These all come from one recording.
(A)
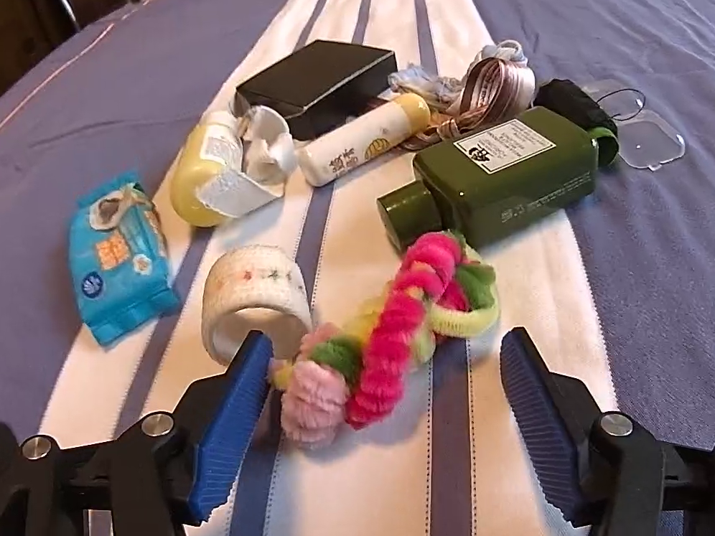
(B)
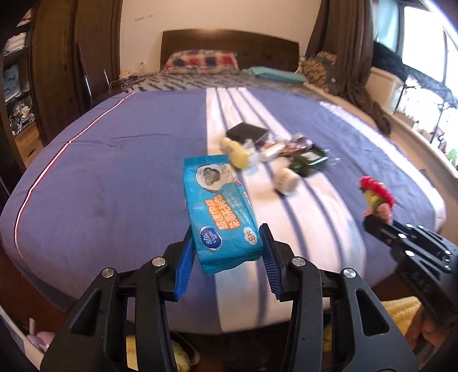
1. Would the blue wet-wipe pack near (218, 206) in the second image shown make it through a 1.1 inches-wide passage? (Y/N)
N
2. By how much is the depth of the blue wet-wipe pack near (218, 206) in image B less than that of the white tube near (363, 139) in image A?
2.9 inches
